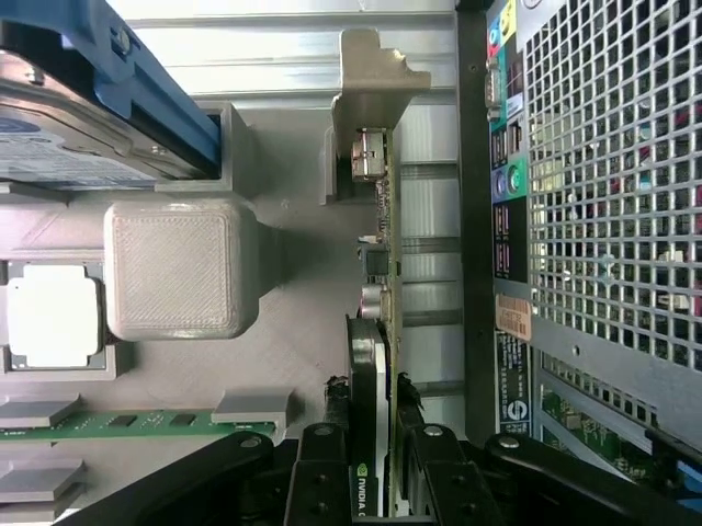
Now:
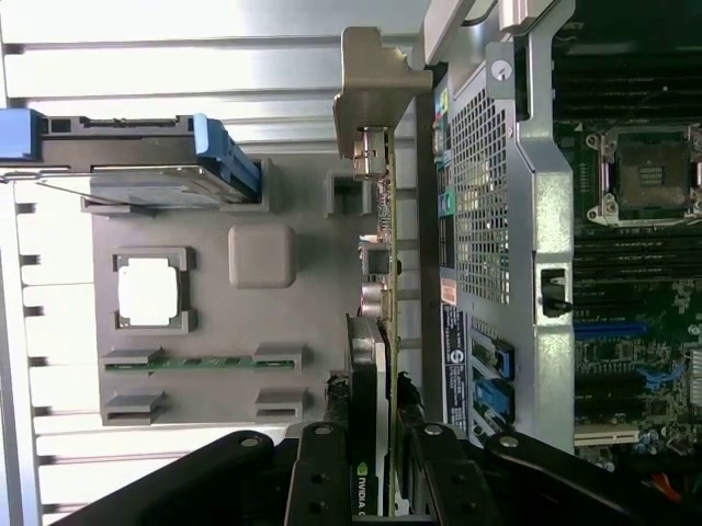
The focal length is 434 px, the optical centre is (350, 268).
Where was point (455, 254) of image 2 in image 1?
[528, 259]
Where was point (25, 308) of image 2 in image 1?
out of view
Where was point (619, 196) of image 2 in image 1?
out of view
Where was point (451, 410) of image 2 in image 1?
hidden
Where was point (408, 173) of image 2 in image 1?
[445, 141]
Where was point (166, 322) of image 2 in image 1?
[82, 362]
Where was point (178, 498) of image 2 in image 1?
on the gripper
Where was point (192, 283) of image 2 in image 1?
hidden
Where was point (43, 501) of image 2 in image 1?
out of view
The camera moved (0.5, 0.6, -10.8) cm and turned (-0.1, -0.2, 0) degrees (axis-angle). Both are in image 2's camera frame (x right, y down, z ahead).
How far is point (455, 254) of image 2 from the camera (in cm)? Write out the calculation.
Match in image 1: (528, 259)
Lens distortion: small
With the camera's turn undone = (528, 259) rotated by (0.1, 0.2, 0) degrees = (530, 258)
Disparity in x = 530 - 455 = 75 px
Pixels from centre = 530 - 350 = 180 px
Depth = (focal length · move right - pixels from centre · move ahead) / disparity = (434 · 0.5 - 180 · (-10.8)) / 75 = (217 - (-1944)) / 75 = 2161 / 75 = 28.8 cm
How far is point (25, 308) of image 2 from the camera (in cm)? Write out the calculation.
Match in image 1: out of view, so can't triangulate
Depth by eye ≈ 33.6 cm
